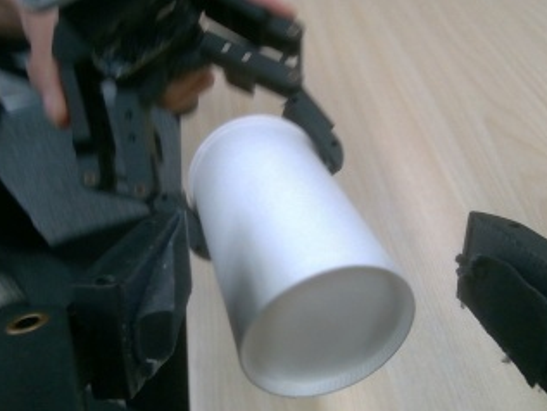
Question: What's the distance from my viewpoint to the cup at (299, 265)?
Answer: The cup at (299, 265) appears at a camera distance of 106 mm.

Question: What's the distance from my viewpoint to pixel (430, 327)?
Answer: Pixel (430, 327) appears at a camera distance of 211 mm.

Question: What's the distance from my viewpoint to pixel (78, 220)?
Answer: Pixel (78, 220) appears at a camera distance of 1020 mm.

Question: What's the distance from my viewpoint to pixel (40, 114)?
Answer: Pixel (40, 114) appears at a camera distance of 1247 mm.

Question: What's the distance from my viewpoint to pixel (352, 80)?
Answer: Pixel (352, 80) appears at a camera distance of 324 mm.

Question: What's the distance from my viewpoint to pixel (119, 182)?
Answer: Pixel (119, 182) appears at a camera distance of 170 mm.

